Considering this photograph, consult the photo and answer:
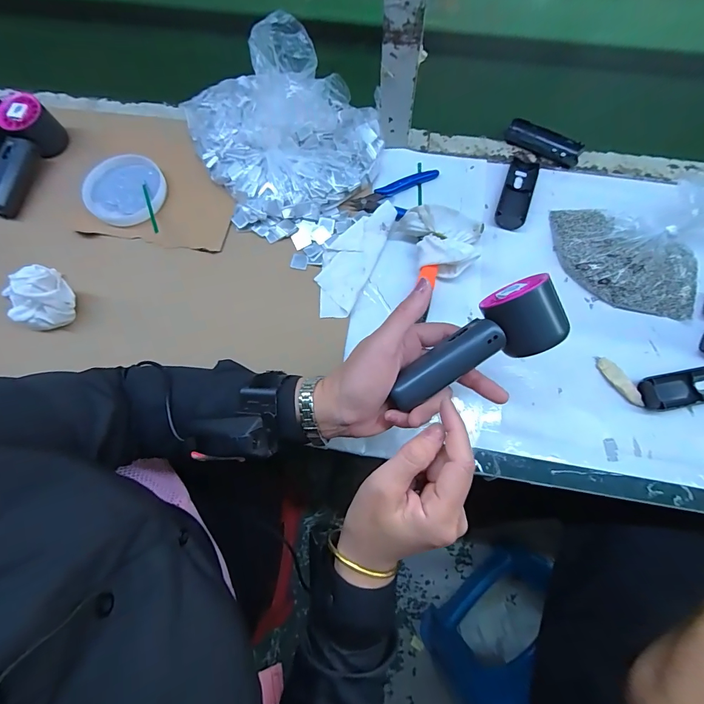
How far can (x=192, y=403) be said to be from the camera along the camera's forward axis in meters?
0.32

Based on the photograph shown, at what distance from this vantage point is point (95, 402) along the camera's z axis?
0.30 m

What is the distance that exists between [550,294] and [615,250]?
0.22 meters

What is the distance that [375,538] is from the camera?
267mm

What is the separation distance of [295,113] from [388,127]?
12.6 centimetres

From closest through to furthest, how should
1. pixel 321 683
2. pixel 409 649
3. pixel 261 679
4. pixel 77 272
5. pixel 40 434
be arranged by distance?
pixel 40 434 → pixel 321 683 → pixel 261 679 → pixel 77 272 → pixel 409 649

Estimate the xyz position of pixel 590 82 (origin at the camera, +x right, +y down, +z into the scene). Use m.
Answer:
(0.367, -0.415, 0.567)

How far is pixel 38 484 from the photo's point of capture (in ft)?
0.69

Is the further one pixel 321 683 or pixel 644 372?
pixel 644 372

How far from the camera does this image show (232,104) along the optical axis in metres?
0.52

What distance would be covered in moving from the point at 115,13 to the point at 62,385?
73.4 centimetres

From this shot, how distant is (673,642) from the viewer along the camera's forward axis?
12.45 inches

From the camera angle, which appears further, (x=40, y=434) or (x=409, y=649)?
(x=409, y=649)

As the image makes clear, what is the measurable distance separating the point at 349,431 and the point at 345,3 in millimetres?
713

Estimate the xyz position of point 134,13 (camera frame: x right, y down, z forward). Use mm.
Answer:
(-375, -584, 636)

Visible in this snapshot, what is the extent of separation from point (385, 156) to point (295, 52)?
163mm

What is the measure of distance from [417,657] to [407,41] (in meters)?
1.23

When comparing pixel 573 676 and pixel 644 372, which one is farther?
pixel 573 676

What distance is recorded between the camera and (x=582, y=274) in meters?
0.44

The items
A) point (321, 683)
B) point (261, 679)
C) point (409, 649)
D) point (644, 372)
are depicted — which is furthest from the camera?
point (409, 649)

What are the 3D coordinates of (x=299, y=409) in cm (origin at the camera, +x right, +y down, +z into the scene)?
(-4.4, 4.8, 30.6)

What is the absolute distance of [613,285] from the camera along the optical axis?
42.6cm

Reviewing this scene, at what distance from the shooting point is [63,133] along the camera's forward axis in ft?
1.74
